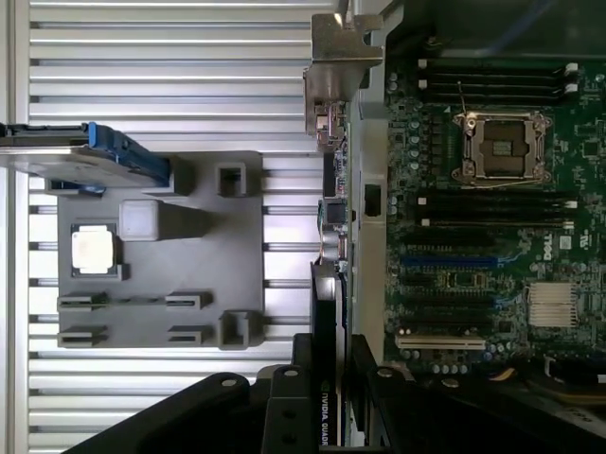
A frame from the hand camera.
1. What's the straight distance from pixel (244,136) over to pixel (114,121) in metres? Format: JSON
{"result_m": 0.141}
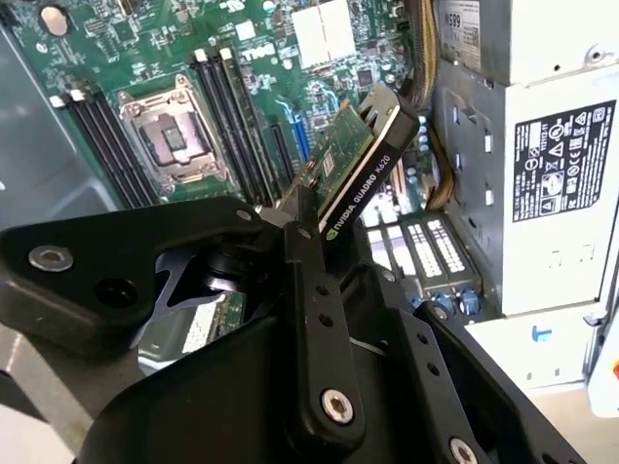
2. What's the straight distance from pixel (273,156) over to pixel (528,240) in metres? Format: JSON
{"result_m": 0.227}
